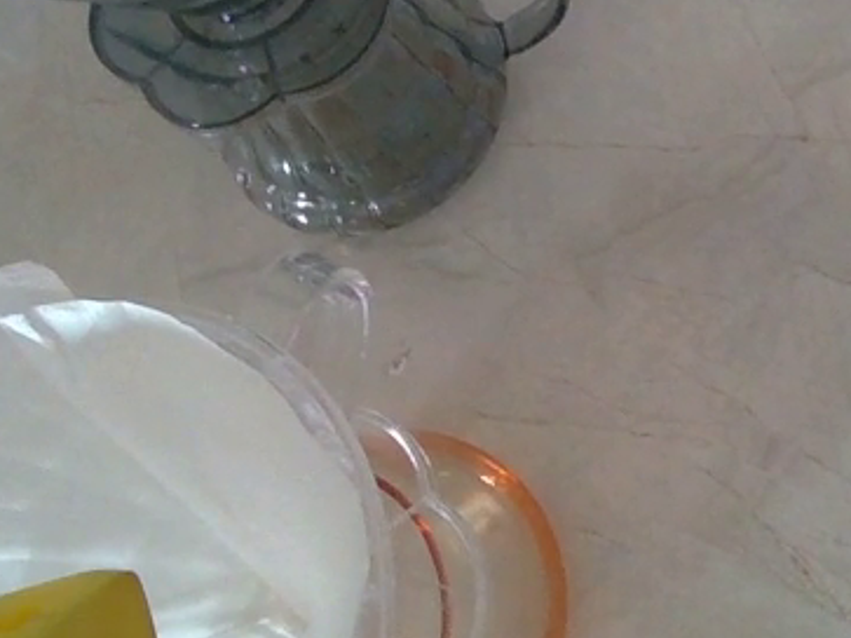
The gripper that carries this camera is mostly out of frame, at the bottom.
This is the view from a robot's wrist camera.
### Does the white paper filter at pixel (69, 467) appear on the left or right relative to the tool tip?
Easy: left.

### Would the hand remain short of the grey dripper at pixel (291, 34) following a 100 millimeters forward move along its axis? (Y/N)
Y.

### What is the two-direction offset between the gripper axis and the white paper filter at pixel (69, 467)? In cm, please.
It's 8.8 centimeters left and 3.7 centimeters down in the gripper's frame.

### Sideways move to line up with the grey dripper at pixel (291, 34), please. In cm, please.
It comes to 6.6 centimeters left.

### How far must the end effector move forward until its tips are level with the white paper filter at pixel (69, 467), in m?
It's 0.070 meters.

